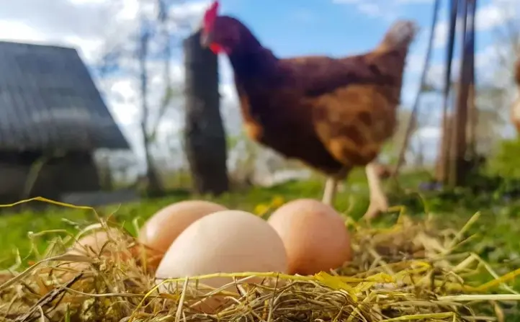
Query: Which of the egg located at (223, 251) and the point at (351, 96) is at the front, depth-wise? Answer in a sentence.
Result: In this photo, of the egg located at (223, 251) and the point at (351, 96), the one closer to the camera is the egg located at (223, 251).
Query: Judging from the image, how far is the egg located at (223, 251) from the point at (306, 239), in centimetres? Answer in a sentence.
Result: The vector from the egg located at (223, 251) to the point at (306, 239) has a length of 5.6 centimeters.
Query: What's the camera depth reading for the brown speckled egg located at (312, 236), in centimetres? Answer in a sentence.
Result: Judging by eye, the brown speckled egg located at (312, 236) is 37.7 centimeters from the camera.
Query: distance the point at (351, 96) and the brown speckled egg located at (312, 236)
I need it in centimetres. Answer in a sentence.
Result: The real-world distance between the point at (351, 96) and the brown speckled egg located at (312, 236) is approximately 20.2 centimeters.
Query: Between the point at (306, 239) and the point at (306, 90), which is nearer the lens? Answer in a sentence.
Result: Between the point at (306, 239) and the point at (306, 90), the nearer to the camera turns out to be the point at (306, 239).
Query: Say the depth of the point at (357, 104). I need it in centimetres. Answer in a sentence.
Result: The camera is separated from the point at (357, 104) by 55.6 centimeters.
